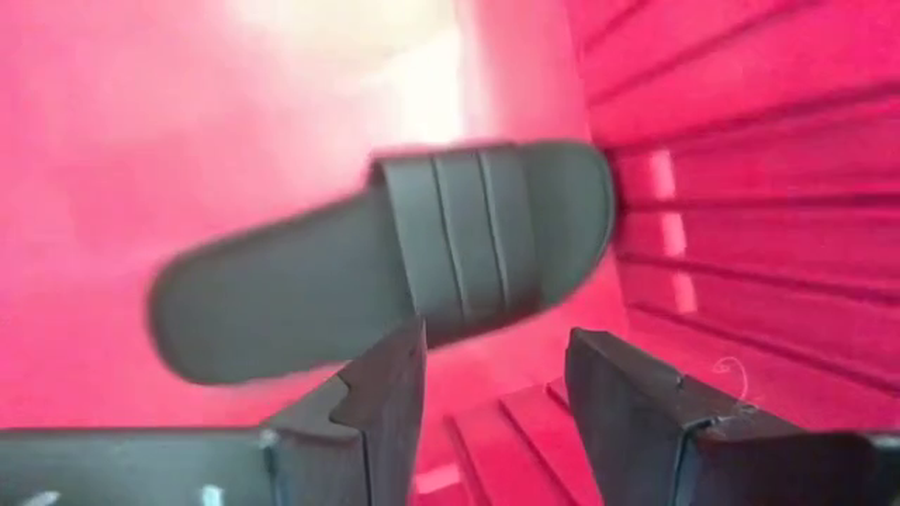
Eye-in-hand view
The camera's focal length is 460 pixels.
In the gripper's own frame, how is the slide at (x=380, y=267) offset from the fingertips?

0.050 m to the left, 0.039 m down, 0.139 m forward.

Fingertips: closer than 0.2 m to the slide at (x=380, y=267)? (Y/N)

Y.

